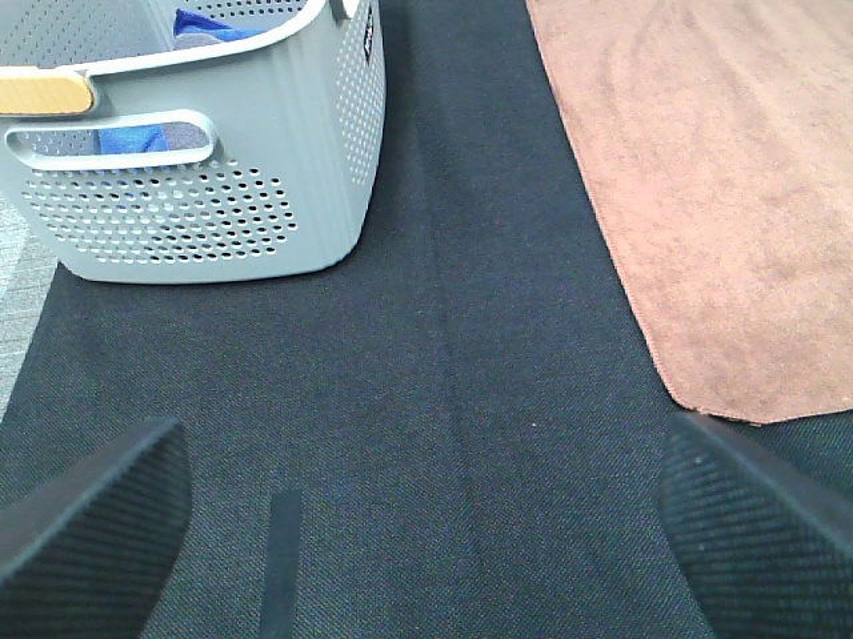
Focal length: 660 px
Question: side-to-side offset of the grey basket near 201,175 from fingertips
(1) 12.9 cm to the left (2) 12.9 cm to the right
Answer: 1

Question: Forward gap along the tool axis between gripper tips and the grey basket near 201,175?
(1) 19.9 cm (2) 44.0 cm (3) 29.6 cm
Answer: 3

